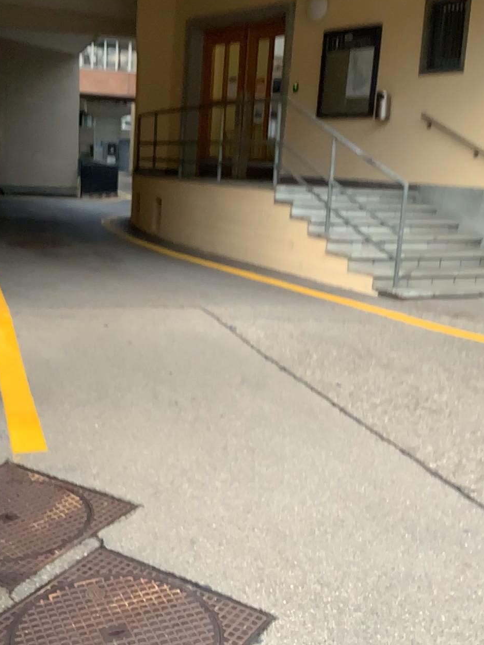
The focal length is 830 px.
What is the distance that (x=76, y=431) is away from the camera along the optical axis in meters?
3.87

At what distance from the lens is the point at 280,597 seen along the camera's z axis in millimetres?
2665

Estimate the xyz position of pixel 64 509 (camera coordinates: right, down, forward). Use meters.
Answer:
(-0.68, 0.71, 3.12)

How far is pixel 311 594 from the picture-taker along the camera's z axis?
106 inches

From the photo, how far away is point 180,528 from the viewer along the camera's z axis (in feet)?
10.1

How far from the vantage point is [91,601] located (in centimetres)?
256

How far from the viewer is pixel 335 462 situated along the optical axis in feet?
12.4

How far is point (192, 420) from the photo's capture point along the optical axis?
412cm

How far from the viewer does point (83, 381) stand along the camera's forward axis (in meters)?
4.54

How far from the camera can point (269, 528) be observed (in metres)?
3.12

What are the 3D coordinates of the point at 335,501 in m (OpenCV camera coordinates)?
(0.38, 0.73, 3.39)
